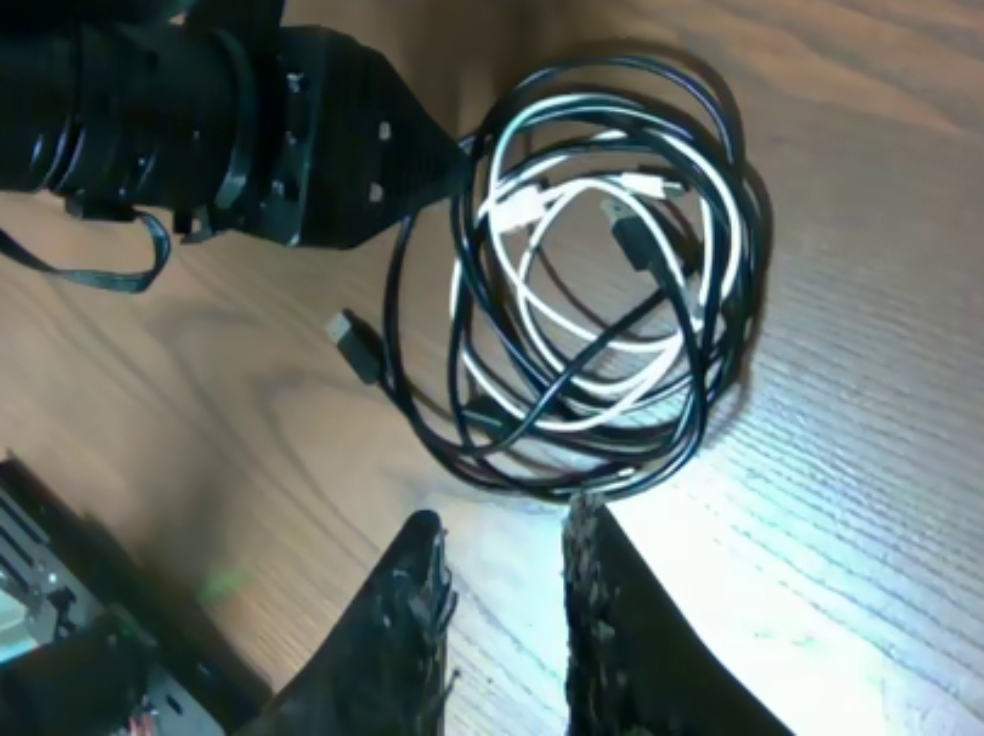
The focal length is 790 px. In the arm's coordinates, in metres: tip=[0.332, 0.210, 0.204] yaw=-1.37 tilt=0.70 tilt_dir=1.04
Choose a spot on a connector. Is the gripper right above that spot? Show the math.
Connector: at (351, 333)
Where the gripper would land: (814, 408)
Offset right in the picture ≈ -0.210 m
Offset up in the picture ≈ 0.021 m
Picture right, in the arm's axes = (cos(yaw), sin(yaw)) = (cos(-1.37), sin(-1.37)) = (0.199, -0.980)
Picture up, in the arm's axes = (-sin(yaw), cos(yaw)) = (0.980, 0.199)
Move = offset right * picture right + offset up * picture up = -0.210 * (0.199, -0.980) + 0.021 * (0.980, 0.199) = (-0.021, 0.210) m
Goal = tip + move = (0.332, 0.210) + (-0.021, 0.210) = (0.311, 0.420) m
Distance to move = sqrt((-0.021)^2 + 0.210^2) = 0.211 m
Lined up (within 0.02 m)? 0.211 >= 0.02, so no
